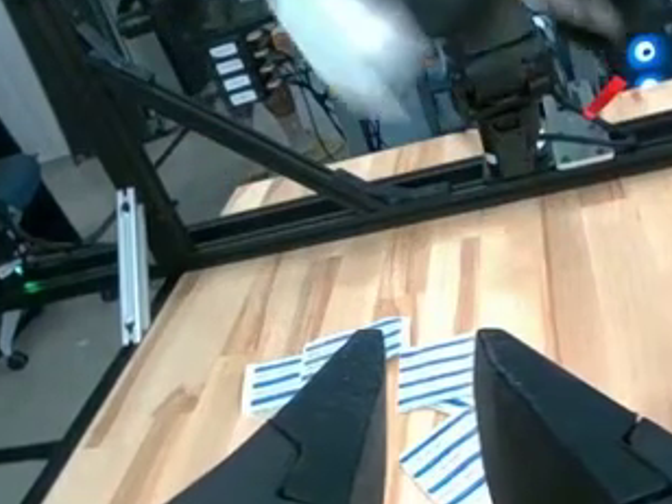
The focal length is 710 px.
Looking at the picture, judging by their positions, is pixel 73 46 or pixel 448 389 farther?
pixel 73 46

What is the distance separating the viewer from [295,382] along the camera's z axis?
538 millimetres

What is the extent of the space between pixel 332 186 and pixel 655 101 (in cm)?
34.3

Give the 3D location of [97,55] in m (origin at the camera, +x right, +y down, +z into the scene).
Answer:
(-0.213, -0.176, 0.647)

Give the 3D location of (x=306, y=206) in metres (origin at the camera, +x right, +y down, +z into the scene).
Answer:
(-0.030, -0.048, 0.752)

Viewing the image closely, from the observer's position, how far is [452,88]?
0.595m

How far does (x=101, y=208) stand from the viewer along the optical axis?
3.360 metres

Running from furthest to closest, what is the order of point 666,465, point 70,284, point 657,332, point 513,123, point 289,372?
point 70,284, point 513,123, point 289,372, point 657,332, point 666,465

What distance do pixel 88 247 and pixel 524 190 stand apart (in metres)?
0.520

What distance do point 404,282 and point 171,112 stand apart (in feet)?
0.879

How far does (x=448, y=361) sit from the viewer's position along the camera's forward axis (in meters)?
0.498

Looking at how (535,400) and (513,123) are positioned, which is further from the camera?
(513,123)

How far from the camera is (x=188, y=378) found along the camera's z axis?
1.957 feet

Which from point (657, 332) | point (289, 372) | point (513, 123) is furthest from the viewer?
point (513, 123)

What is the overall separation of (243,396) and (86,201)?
10.206 feet

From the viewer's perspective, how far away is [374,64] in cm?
31.1

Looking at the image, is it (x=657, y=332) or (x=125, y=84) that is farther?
(x=125, y=84)

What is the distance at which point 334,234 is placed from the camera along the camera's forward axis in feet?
2.322

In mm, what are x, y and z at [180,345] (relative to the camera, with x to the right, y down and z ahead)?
(-138, 84, 646)

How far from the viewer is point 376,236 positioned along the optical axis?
0.687m

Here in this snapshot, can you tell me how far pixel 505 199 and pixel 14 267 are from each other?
566 mm

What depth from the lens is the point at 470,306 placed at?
540mm

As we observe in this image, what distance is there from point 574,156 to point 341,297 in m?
0.244
